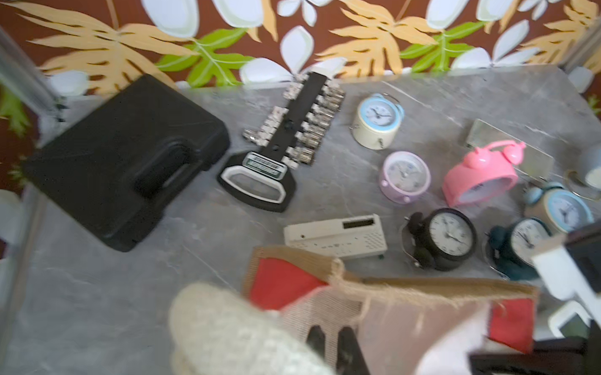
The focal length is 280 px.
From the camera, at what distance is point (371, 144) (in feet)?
1.72

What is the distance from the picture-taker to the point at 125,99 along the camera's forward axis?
1.619 ft

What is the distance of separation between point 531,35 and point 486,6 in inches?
7.19

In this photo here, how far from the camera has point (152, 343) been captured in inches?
15.68

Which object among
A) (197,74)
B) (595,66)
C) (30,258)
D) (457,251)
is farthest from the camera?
(595,66)

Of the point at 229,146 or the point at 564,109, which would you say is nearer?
the point at 229,146

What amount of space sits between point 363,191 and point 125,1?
47.5cm

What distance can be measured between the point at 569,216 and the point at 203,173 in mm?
630

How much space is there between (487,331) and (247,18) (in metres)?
0.55

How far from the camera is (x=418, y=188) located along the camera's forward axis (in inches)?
18.75

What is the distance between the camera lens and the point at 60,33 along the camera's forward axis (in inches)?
19.73

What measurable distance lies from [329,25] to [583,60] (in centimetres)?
68.9

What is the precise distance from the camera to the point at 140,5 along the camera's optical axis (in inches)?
18.81

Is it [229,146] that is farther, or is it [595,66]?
[595,66]

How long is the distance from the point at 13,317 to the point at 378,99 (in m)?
0.62

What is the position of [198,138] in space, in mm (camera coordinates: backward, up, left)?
(-462, 72, 155)

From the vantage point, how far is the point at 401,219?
0.48 metres

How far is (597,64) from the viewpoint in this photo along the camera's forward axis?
0.63 metres

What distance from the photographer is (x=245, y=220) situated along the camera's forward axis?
1.557 ft

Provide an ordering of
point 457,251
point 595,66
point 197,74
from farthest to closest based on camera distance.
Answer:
point 595,66 → point 197,74 → point 457,251

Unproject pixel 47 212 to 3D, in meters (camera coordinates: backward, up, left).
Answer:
(-0.476, -0.035, 0.381)

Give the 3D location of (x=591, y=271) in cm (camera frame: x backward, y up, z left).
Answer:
(-14.6, -4.5, -16.7)

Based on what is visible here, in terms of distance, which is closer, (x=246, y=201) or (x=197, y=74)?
(x=246, y=201)
